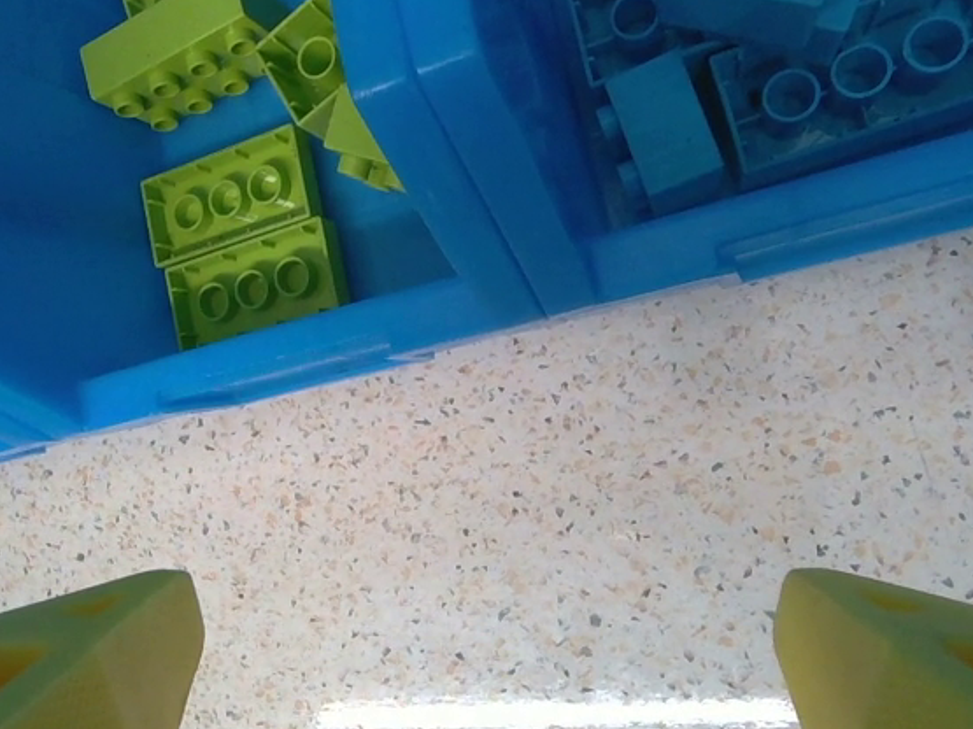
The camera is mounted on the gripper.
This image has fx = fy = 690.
Operator: longest dimension the yellow-green lego at <183, 56>
Robot: Looks like 6.8 centimetres.
Operator: Depth to the yellow-green lego at <183, 56>, please.
Robot: Somewhere near 21.9 centimetres.
Operator: Let me know the depth of the studs-up blue brick at <654, 123>.
Robot: It's roughly 17.1 centimetres from the lens.
